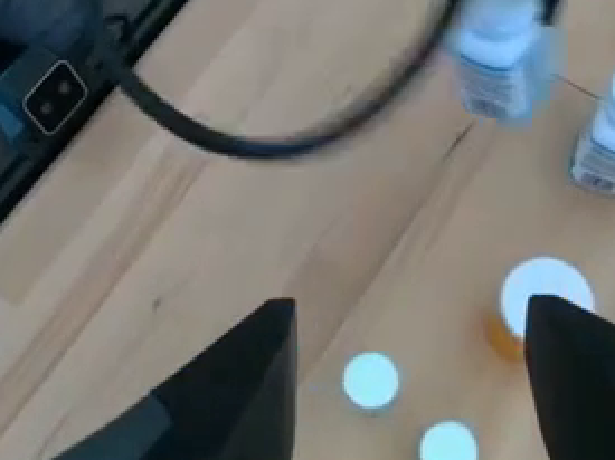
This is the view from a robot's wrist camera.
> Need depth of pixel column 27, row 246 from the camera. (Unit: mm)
About 501 mm.
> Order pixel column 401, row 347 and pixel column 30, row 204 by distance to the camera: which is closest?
Pixel column 401, row 347.
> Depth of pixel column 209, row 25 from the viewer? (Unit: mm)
About 547 mm.
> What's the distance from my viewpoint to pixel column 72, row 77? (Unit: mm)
About 496 mm.
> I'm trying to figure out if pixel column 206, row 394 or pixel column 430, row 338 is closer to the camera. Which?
Pixel column 206, row 394.
